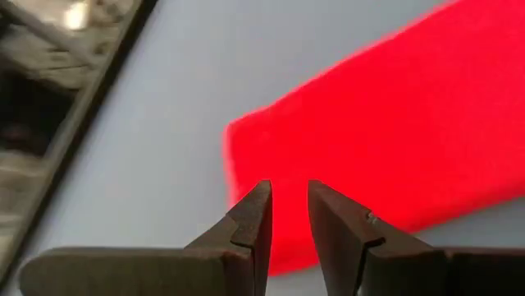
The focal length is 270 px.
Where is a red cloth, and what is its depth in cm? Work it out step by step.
Location: (399, 128)
Endpoints: (362, 53), (422, 229)
Span in pixels = sqrt((422 - 362)**2 + (229 - 53)**2) = 186 px
Actual span ~ 11.7 cm
Distance = focal length * actual span / span in pixels = 270 * 11.7 / 186 = 17.0 cm
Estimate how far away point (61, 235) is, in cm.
25.9
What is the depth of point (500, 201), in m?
0.127
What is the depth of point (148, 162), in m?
0.246
